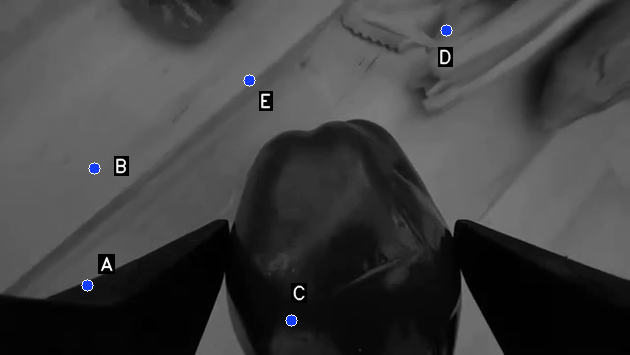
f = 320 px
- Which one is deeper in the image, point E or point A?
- Point E.
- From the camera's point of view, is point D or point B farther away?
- Point D.
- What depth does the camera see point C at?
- 8.1 cm.
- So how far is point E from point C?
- 10.7 cm.
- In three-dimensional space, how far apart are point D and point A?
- 17.8 cm.
